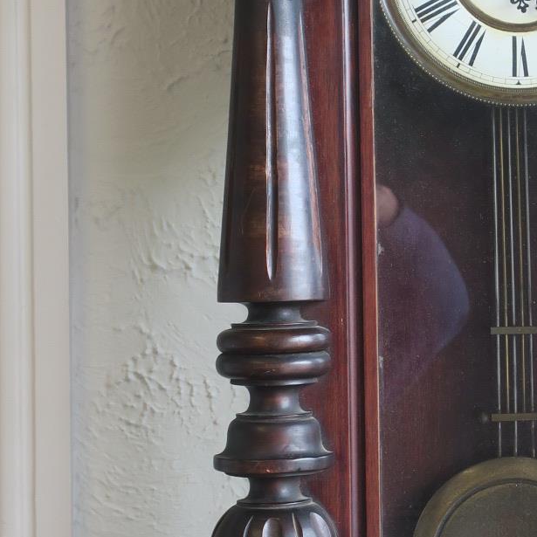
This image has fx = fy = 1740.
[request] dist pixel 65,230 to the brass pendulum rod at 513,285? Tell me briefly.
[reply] Straight line: 13 inches.
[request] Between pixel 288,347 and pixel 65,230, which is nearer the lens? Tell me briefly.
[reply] Pixel 288,347 sits closer.
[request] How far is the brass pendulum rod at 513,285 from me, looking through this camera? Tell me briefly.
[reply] About 44 inches.
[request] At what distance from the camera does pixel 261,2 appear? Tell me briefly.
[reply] Roughly 42 inches.
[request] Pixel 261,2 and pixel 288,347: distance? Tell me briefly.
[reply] I get 8 inches.
